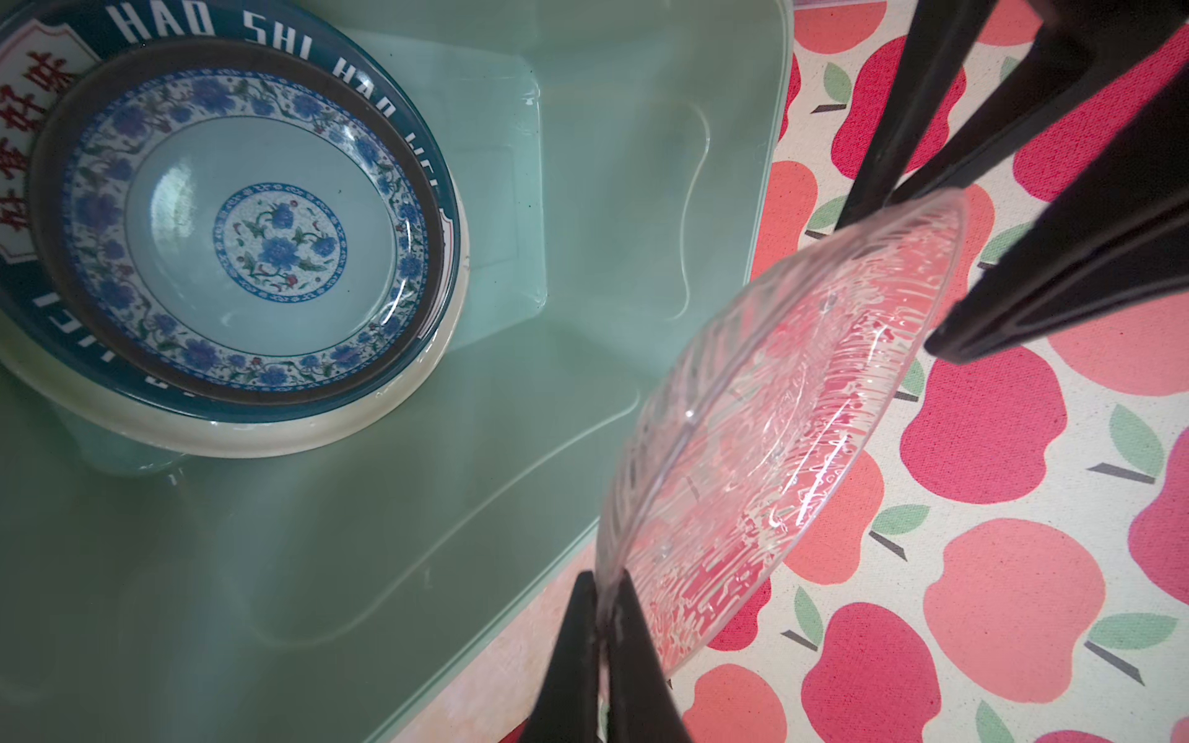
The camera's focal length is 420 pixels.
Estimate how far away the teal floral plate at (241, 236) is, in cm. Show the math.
Physical size ≈ 14.8 cm
Edges: (142, 369), (337, 79)
Size in the image = sqrt((337 - 142)^2 + (369 - 79)^2) = 349 px
Distance from the camera = focal length * physical size / size in the image = 420 * 14.8 / 349 = 17.8 cm
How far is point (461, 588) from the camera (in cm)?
22.3
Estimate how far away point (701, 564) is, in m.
0.160
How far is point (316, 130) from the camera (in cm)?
20.3
